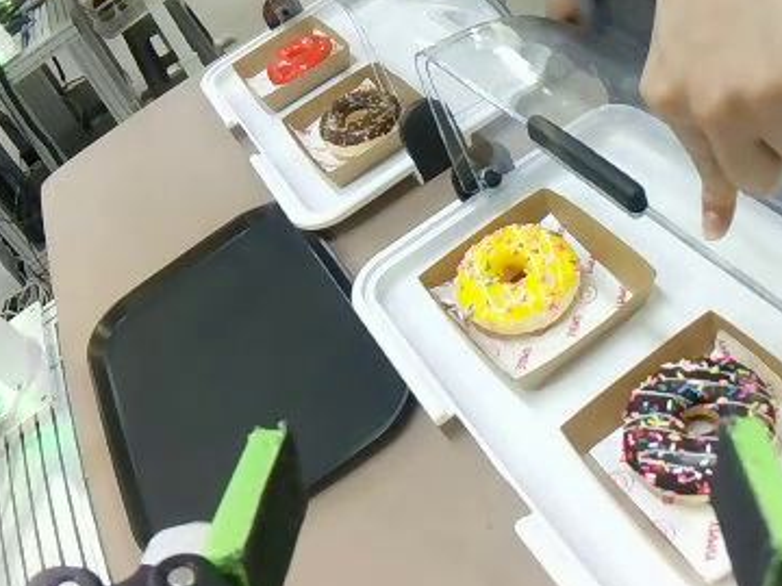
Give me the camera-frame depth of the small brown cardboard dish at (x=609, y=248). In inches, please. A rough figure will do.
23 in
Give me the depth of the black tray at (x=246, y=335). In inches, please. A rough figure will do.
26 in
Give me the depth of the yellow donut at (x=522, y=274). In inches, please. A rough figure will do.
23 in
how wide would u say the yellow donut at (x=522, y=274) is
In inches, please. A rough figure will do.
4 in
